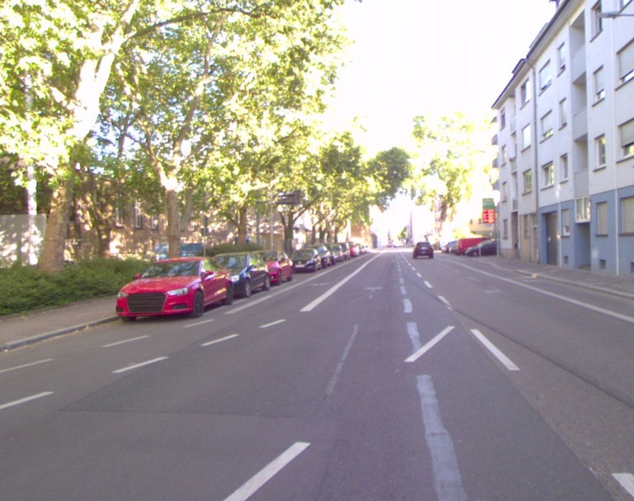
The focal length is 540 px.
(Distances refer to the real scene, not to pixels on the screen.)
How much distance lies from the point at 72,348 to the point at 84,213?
122 feet

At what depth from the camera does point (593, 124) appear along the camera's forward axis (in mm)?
21772

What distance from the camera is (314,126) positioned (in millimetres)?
32972

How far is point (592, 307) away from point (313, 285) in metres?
12.1

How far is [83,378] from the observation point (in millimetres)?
7849

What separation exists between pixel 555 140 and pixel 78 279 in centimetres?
2343

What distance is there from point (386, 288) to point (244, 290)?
501 centimetres

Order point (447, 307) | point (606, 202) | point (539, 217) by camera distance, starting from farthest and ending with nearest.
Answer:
point (539, 217)
point (606, 202)
point (447, 307)

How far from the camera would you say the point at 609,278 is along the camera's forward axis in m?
19.4

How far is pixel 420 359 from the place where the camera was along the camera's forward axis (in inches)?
300

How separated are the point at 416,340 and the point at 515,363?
2326mm

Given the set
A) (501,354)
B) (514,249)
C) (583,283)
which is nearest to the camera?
(501,354)

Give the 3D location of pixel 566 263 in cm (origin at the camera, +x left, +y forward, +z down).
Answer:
(-1295, 2624, 68)

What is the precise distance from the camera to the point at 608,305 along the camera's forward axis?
42.9 ft

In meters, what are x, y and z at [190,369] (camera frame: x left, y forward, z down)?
(1.69, 7.94, 1.66)

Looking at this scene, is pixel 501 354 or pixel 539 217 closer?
pixel 501 354

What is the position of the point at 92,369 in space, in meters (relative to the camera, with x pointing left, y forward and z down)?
(3.20, 8.50, 1.75)

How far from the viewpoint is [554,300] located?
46.9 feet

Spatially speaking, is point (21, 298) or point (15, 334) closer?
point (15, 334)

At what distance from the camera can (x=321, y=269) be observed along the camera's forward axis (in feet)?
114

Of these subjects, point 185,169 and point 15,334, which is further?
point 185,169

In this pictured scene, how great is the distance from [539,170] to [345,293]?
18.6 m

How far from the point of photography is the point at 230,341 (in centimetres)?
1002
